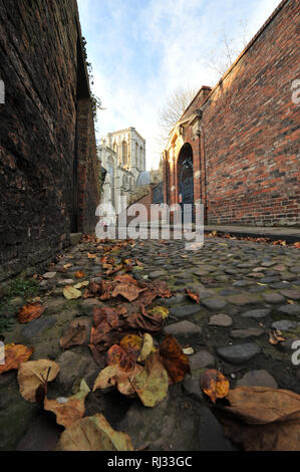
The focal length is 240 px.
- Any idea how far the fallen leaf seen at x=93, y=436 is from the yellow leaf seen at x=152, y=382?
- 0.102 meters.
- Tell me the distance from the camera to the yellow leaf seen at x=152, y=382.
- 0.343 meters.
